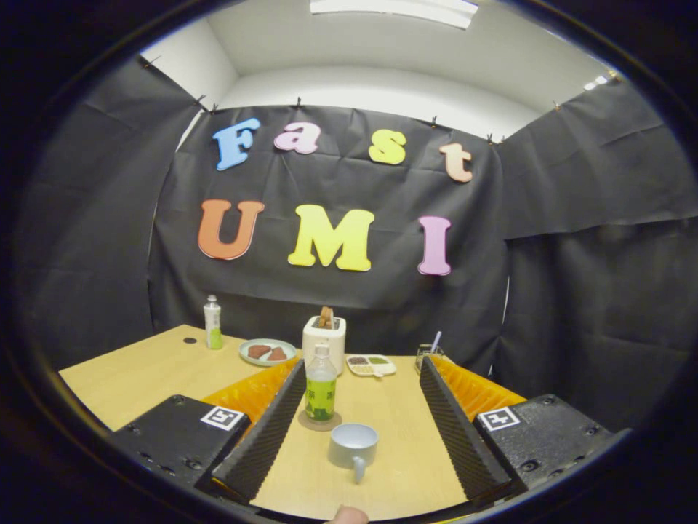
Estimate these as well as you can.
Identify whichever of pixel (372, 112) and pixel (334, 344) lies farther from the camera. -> pixel (372, 112)
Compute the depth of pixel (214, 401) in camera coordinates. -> 7.6 centimeters
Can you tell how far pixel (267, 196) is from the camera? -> 100.1 centimeters
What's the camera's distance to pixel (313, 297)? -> 95.3 centimeters
